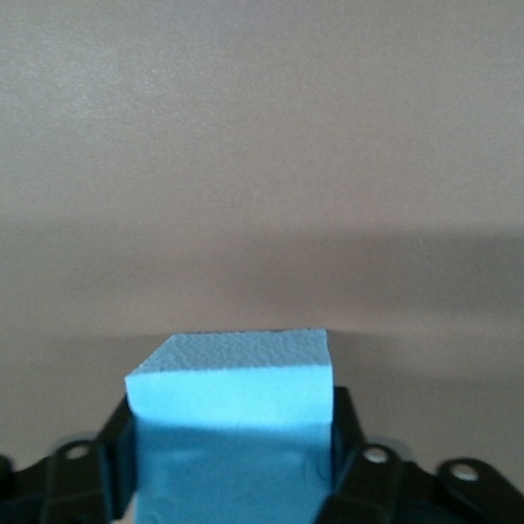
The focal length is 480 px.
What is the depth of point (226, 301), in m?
0.183
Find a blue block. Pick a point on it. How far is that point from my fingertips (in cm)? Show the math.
Where the fingertips would meet: at (242, 409), depth ≈ 16.4 cm
Blue block: at (231, 407), depth ≈ 13.4 cm
Forward = object depth − fingertip depth = 13.4 − 16.4 = -3.0 cm
Right of the fingertips ≈ -0.1 cm
Down from the fingertips ≈ -1.2 cm
Distance = √(forward² + right² + down²) = √((-3.0)² + (-0.1)² + (-1.2)²) = 3.2 cm
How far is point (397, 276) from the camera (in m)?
0.178
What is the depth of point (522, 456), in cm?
18.5
